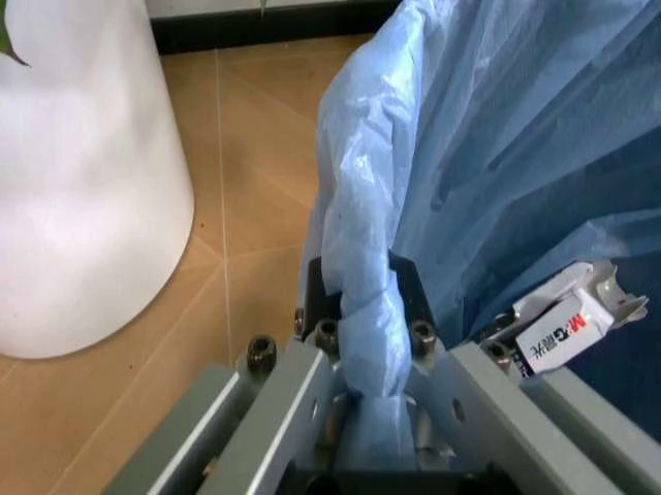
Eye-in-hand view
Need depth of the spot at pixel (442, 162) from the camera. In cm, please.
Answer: 17.7 cm
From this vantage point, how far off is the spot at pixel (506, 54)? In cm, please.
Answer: 15.0 cm
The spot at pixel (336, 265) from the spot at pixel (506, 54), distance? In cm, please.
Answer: 11.6 cm
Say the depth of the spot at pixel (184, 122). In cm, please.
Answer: 66.7 cm
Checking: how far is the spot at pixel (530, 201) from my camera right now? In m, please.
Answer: 0.192 m
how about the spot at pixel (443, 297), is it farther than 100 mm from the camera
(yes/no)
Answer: yes
